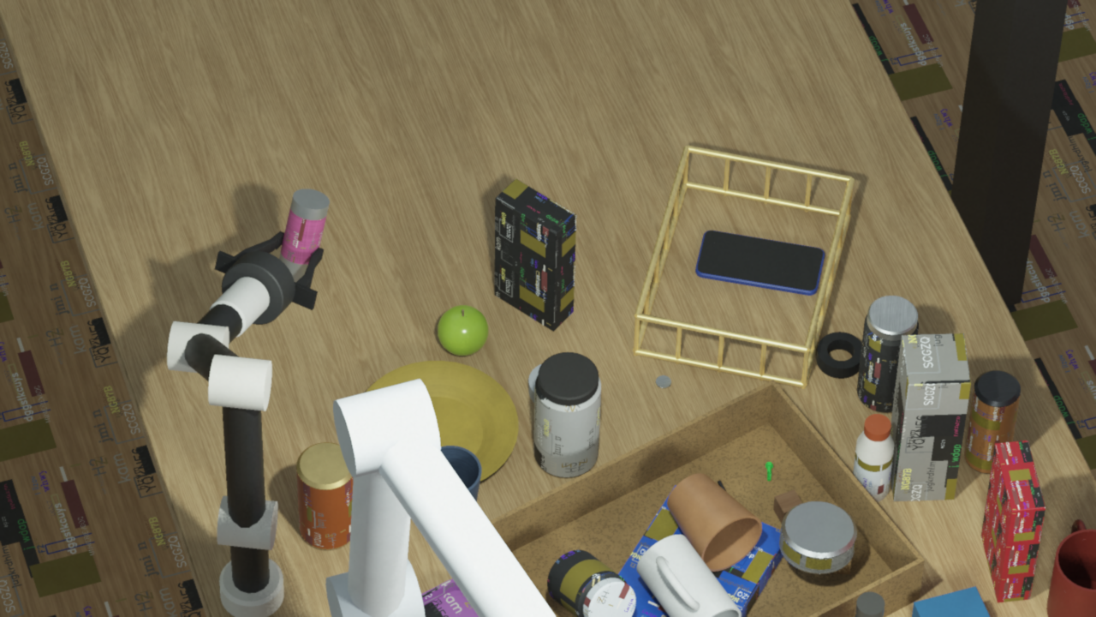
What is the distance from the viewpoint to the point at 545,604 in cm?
432.1

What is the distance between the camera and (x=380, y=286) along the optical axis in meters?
5.231

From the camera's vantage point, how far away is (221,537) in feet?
15.815

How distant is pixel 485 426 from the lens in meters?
5.095

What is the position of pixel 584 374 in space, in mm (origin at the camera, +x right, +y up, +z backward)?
(41, -74, -4964)

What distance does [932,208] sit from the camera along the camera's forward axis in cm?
532.0

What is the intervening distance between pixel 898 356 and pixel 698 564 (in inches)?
14.65

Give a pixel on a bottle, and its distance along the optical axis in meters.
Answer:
[303,230], 5.013 meters

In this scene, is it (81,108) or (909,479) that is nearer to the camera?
(909,479)

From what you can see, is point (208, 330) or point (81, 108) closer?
point (208, 330)

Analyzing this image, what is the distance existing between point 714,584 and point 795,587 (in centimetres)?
15.0

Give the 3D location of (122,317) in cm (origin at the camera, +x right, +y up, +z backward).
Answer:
(-50.2, -1.1, -519.6)

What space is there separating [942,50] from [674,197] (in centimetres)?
162.6

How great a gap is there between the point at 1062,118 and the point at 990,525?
6.009 feet

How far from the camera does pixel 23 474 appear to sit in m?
6.231

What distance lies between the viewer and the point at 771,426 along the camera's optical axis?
5.105 metres

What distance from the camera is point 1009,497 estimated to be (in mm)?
4832

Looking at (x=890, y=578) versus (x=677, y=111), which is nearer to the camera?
(x=890, y=578)
